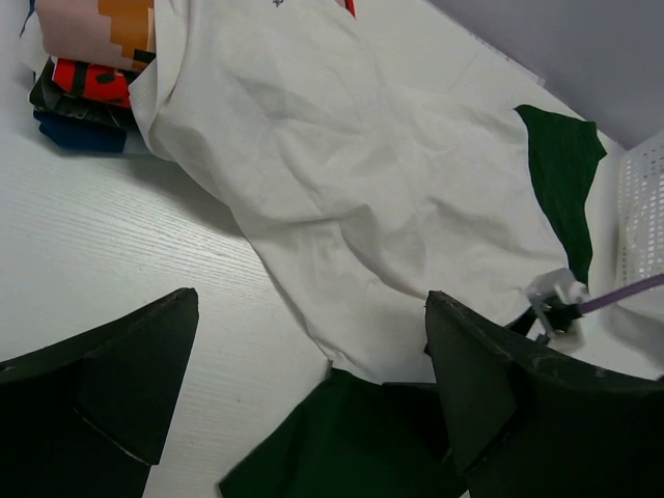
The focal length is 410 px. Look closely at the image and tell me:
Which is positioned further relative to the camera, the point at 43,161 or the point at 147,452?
the point at 43,161

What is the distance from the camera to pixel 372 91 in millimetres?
373

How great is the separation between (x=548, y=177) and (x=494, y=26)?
23.2 centimetres

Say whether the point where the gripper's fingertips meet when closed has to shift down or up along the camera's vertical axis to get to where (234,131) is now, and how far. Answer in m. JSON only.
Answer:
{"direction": "up", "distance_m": 0.106}

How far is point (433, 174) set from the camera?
0.498 metres

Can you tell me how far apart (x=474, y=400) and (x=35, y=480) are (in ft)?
0.304

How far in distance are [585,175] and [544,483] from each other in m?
0.697

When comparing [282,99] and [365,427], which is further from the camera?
[365,427]

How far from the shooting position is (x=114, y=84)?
0.878 ft

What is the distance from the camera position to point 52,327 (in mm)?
307

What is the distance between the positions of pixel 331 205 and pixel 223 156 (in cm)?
10.3

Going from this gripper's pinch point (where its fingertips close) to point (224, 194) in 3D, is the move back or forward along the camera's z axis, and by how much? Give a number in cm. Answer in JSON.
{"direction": "forward", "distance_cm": 17.1}

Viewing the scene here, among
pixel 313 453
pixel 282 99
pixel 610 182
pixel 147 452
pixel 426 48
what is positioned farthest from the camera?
pixel 610 182

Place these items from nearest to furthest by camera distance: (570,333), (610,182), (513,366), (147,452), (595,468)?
(595,468) < (513,366) < (147,452) < (570,333) < (610,182)

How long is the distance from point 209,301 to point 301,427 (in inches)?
5.78

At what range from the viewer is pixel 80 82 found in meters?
0.259

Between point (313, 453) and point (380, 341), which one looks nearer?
point (313, 453)

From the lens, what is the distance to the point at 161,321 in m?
0.118

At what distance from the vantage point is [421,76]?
20.23 inches

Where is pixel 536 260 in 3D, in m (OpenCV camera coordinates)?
(0.290, 0.011, 0.552)

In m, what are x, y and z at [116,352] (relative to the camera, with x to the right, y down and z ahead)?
(-0.048, 0.023, 0.094)

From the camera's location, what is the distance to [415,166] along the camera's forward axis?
489 millimetres

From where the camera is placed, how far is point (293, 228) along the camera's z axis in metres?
0.378

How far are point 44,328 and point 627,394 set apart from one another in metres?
0.359

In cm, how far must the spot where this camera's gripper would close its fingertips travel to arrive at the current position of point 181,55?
20.7

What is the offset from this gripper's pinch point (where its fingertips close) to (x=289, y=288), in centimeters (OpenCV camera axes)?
(-2.8, 1.8, 24.6)

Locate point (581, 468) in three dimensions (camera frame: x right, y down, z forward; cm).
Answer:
(3.9, 3.3, 6.2)
